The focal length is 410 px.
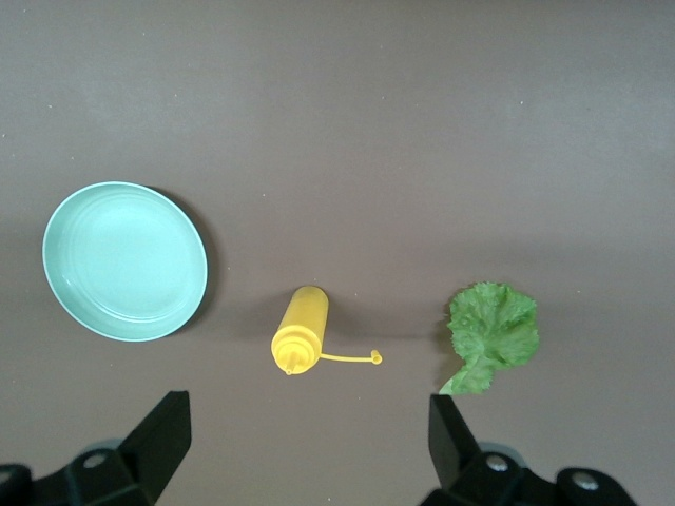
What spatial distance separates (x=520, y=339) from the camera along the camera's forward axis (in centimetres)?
50.5

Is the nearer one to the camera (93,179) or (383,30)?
(383,30)

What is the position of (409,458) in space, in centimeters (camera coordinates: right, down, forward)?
(9.8, 28.6, 57.0)

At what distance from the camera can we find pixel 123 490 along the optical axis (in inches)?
3.58

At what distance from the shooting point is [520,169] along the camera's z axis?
0.479 metres

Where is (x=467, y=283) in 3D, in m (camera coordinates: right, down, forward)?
(0.160, 0.036, 0.512)

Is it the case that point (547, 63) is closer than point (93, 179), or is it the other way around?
point (547, 63)

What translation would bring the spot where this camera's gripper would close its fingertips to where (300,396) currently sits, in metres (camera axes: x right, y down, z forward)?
(-0.043, 0.132, 0.386)

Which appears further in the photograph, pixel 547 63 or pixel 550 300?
pixel 550 300

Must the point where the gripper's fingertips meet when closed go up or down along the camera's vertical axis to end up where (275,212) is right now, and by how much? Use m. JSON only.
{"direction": "up", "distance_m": 0.111}

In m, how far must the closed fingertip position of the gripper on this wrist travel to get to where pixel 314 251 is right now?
0.347

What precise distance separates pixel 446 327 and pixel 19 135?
0.569 m

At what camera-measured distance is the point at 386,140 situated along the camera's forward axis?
47.4 centimetres

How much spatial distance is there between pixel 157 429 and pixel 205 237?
40.2cm

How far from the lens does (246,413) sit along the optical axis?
21.91 inches

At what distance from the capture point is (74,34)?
17.83 inches

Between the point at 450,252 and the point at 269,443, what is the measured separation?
360 millimetres

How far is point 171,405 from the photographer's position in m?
0.135

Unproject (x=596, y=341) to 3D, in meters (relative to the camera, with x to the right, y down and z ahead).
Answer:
(0.334, 0.113, 0.527)

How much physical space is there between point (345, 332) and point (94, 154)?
374 millimetres

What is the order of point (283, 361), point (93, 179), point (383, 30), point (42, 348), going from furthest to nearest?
1. point (42, 348)
2. point (93, 179)
3. point (383, 30)
4. point (283, 361)

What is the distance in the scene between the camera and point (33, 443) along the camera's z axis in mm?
572

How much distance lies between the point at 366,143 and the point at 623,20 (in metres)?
0.309

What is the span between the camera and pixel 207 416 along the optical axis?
558 mm

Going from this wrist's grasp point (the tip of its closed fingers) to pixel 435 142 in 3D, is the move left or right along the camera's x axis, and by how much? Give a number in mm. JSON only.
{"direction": "right", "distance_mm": 121}

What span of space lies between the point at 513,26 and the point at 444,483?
0.481 meters

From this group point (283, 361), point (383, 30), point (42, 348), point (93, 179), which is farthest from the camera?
point (42, 348)
